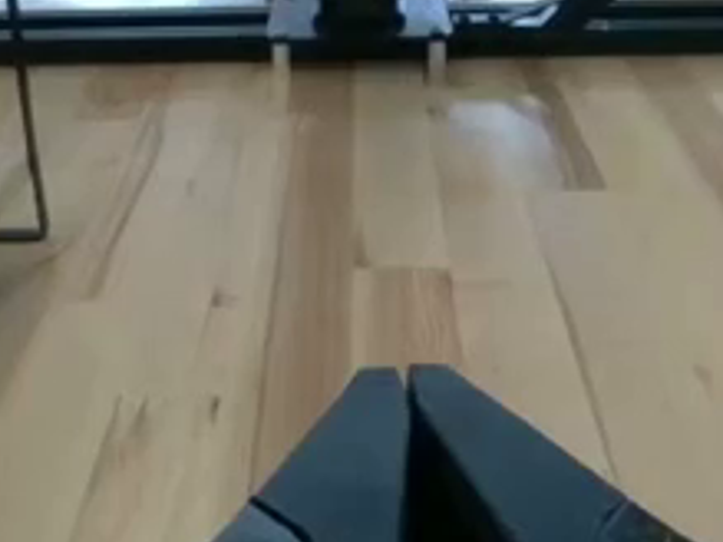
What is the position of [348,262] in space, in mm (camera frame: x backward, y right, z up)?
(-496, -7, 4)

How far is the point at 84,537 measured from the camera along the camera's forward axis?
341 millimetres

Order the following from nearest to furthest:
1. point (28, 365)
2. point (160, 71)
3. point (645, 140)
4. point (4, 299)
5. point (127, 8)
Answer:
point (28, 365)
point (4, 299)
point (645, 140)
point (160, 71)
point (127, 8)

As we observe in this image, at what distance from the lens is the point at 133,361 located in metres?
0.426

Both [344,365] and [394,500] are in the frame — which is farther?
[344,365]

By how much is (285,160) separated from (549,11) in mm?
265

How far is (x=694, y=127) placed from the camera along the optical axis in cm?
63.3

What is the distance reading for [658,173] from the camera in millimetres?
578

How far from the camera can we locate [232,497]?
359 millimetres

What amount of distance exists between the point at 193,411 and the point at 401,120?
0.982ft

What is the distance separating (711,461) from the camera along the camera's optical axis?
376mm

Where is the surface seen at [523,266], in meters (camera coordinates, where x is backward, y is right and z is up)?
(-0.493, 0.073, 0.003)

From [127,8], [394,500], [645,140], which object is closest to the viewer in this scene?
[394,500]

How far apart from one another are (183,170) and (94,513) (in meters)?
0.272

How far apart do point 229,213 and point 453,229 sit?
4.47 inches

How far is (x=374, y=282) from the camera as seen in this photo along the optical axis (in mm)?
481

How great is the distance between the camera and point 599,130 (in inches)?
24.75

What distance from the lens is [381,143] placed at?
616 millimetres

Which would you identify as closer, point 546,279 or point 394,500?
point 394,500

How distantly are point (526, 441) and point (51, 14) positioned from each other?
774mm

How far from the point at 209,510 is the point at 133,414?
0.061 metres

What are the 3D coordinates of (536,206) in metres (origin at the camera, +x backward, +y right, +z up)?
(-0.543, 0.087, 0.033)

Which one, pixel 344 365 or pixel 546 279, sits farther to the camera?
pixel 546 279
